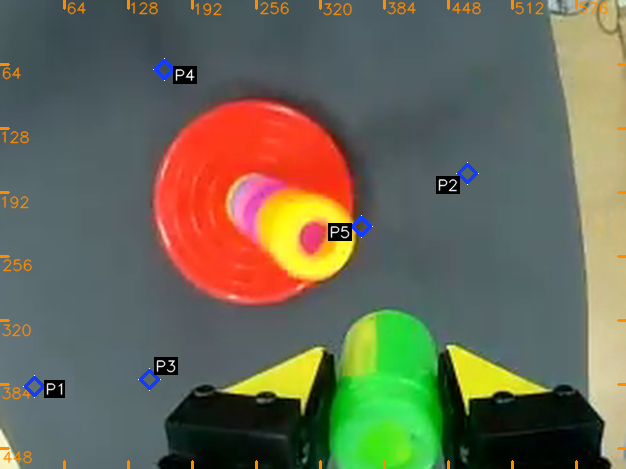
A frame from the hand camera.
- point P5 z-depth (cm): 42.4
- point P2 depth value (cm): 43.7
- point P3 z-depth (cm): 40.2
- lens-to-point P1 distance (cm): 38.1
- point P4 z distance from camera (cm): 37.7
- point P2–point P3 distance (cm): 36.3
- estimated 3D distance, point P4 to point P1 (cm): 32.2
